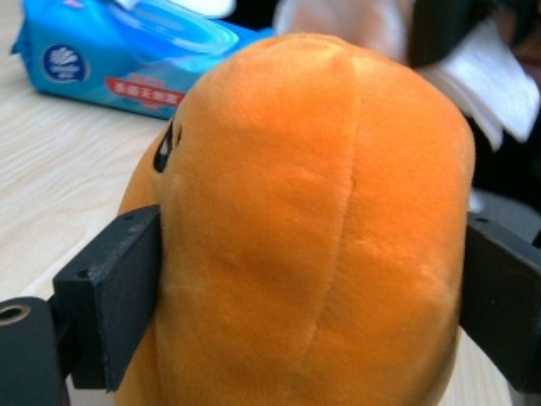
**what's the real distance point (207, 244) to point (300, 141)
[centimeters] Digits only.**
3

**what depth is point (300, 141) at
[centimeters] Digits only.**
7

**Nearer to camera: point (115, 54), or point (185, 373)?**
point (185, 373)

